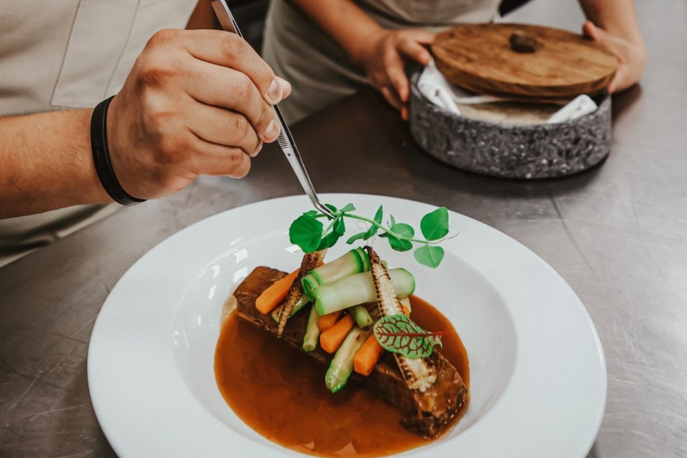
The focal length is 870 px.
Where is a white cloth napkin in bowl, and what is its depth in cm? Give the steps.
Position in the image: (461, 96)
Endpoints: (418, 86), (592, 111)
Apparent span = sqrt((592 - 418)^2 + (111 - 86)^2) = 176 px
True span ≈ 14.2 cm
Depth = focal length * true span / apparent span = 870 * 14.2 / 176 = 70.2 cm
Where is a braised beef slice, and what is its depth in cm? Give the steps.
Position in the image: (385, 371)
Endpoints: (236, 289), (453, 415)
Apparent span = sqrt((453 - 236)^2 + (415 - 289)^2) = 251 px
True span ≈ 14.6 cm
Depth = focal length * true span / apparent span = 870 * 14.6 / 251 = 50.6 cm
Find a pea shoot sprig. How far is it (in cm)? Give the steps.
Position in the image: (391, 232)
Endpoints: (289, 228), (453, 236)
Apparent span = sqrt((453 - 289)^2 + (236 - 228)^2) = 164 px
True span ≈ 10.0 cm
Depth = focal length * true span / apparent span = 870 * 10.0 / 164 = 53.0 cm
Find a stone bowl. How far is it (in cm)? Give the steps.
Position in the image: (510, 141)
Endpoints: (410, 131), (609, 149)
Apparent span = sqrt((609 - 410)^2 + (149 - 131)^2) = 200 px
True span ≈ 15.5 cm
Depth = focal length * true span / apparent span = 870 * 15.5 / 200 = 67.4 cm
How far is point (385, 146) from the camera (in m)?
0.75
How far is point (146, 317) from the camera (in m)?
0.52
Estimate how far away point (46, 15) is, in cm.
60.5
